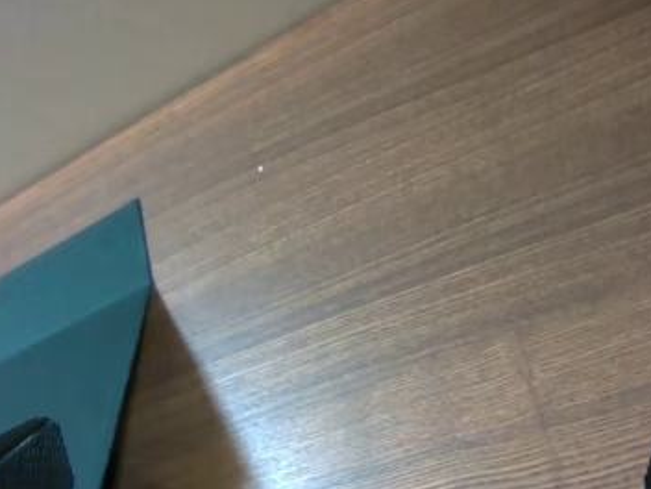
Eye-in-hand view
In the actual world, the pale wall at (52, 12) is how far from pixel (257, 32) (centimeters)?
roughly 14.8 cm

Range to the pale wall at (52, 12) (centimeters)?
roughly 42.3 cm

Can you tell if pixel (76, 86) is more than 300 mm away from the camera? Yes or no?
yes

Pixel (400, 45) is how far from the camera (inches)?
roughly 16.8 in

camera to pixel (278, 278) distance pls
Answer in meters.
roughly 0.421 m

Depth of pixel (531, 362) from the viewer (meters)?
roughly 0.329 m

